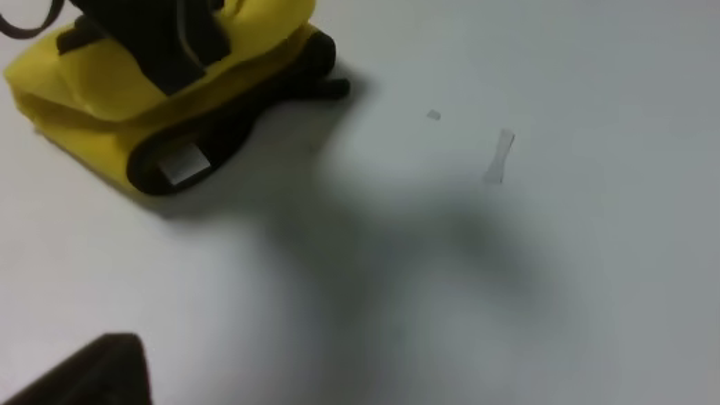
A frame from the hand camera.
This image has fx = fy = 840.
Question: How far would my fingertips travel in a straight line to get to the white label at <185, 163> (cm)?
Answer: About 37 centimetres straight-line.

